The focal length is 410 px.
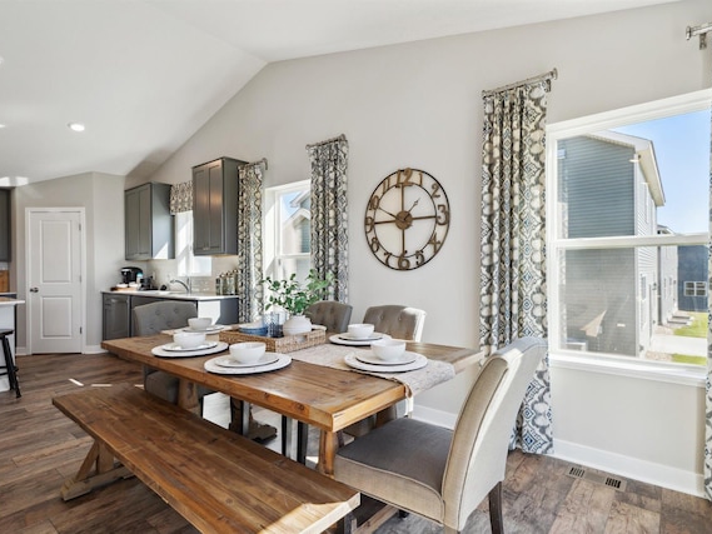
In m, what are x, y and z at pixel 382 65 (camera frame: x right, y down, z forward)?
(0.24, -1.79, 3.60)

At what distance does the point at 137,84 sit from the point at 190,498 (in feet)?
14.4

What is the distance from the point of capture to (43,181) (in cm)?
627

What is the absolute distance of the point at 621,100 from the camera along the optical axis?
2.43m

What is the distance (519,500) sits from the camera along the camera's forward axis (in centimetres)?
216

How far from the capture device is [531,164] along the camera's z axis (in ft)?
8.70

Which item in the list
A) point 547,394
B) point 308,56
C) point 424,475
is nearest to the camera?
point 424,475

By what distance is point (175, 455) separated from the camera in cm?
158

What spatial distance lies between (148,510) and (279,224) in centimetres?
311

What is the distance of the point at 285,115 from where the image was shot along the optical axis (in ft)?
14.6

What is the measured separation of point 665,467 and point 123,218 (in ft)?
23.5

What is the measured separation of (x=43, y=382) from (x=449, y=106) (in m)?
5.12

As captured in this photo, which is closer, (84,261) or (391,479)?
(391,479)

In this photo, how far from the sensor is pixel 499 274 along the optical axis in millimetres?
2776

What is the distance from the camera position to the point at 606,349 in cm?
262

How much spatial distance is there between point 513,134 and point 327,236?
1.88 m

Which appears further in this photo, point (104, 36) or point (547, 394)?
point (104, 36)

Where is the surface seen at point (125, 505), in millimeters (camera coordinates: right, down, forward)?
(-1216, 1264, 2172)

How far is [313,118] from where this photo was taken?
4172 mm

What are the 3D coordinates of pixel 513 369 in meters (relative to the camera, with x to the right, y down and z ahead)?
(0.52, 0.34, 1.33)

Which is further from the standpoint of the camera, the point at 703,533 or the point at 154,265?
the point at 154,265

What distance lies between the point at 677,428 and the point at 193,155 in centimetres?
595

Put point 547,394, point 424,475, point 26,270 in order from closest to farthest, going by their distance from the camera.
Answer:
point 424,475, point 547,394, point 26,270
